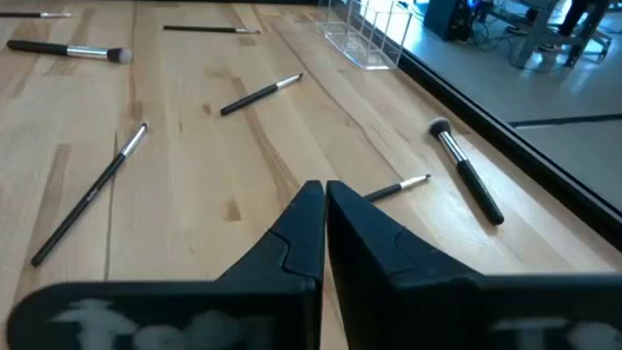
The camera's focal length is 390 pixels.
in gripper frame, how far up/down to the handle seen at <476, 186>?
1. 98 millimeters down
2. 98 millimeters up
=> 1
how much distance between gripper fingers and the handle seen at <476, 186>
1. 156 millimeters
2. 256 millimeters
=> 2
